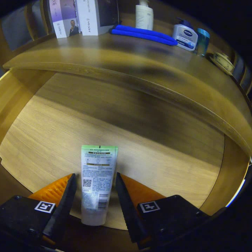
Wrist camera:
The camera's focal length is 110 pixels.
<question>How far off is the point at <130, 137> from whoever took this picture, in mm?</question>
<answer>~183 mm.</answer>
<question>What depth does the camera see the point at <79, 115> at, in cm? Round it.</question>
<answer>~18 cm.</answer>
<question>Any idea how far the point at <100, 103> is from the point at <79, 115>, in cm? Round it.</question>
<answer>~5 cm.</answer>
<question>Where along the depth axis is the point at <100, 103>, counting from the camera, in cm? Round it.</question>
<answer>~20 cm.</answer>
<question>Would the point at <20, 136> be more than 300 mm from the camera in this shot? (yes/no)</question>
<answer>No.</answer>
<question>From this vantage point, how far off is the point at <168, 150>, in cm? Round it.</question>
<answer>~18 cm.</answer>
